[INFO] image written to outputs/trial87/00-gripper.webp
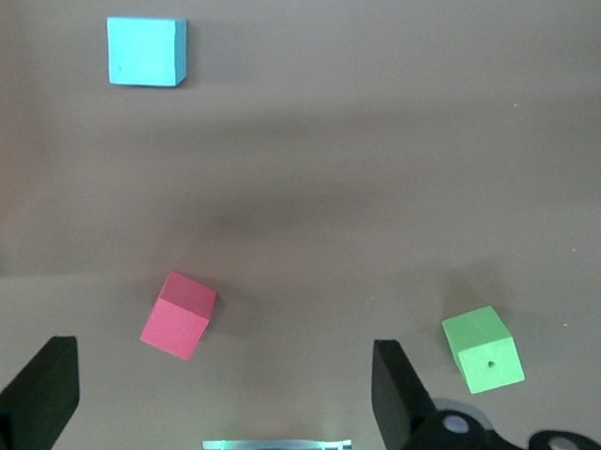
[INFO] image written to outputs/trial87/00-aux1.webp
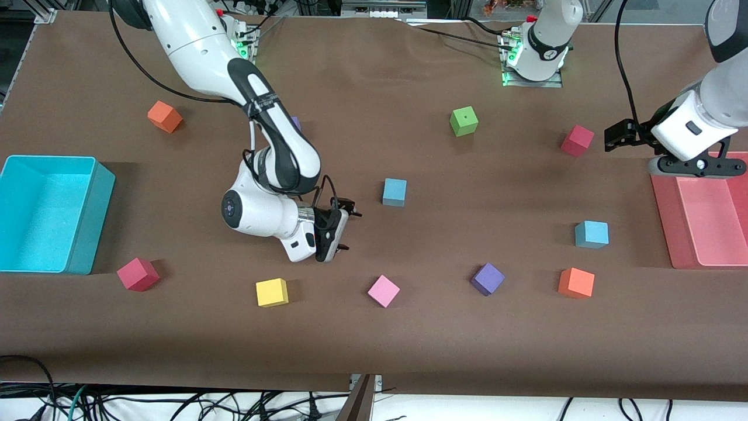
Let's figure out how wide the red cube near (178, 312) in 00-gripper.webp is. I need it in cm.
6.0 centimeters.
